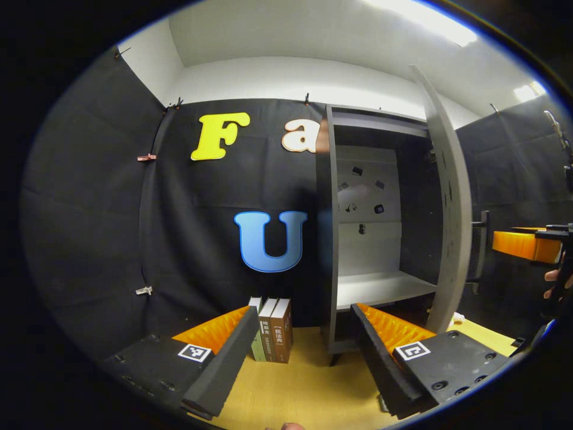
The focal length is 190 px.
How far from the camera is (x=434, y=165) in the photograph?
48.2cm

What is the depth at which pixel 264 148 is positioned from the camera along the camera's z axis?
884 millimetres

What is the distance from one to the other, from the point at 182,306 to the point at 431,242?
3.685ft

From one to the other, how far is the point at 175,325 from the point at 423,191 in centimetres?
132.7

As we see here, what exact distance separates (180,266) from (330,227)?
71.9cm

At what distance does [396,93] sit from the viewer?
0.983m

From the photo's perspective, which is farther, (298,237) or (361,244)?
(298,237)

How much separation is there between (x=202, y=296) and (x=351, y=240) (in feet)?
2.482

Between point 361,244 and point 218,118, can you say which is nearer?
point 361,244

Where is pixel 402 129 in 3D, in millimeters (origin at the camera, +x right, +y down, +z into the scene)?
(370, -320, 479)

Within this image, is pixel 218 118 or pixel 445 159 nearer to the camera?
pixel 445 159

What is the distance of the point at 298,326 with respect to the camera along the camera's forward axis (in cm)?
84.1

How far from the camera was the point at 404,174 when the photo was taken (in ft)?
2.298

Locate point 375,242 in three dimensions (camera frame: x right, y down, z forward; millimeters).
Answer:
(374, 134, 738)

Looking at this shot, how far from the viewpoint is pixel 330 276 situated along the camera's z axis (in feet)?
1.506

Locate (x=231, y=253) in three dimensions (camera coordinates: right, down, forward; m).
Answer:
(-0.253, 0.199, 0.836)

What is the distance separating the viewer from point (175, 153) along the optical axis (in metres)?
0.797

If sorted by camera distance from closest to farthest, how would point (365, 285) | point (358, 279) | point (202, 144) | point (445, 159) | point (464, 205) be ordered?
1. point (464, 205)
2. point (445, 159)
3. point (365, 285)
4. point (358, 279)
5. point (202, 144)

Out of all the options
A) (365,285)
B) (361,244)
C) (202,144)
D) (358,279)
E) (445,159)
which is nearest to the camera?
(445,159)

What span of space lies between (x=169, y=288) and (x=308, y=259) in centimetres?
71.4

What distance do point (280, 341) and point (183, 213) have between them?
0.715 meters

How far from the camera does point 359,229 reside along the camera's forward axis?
2.451ft

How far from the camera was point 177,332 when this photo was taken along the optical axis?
69.7cm
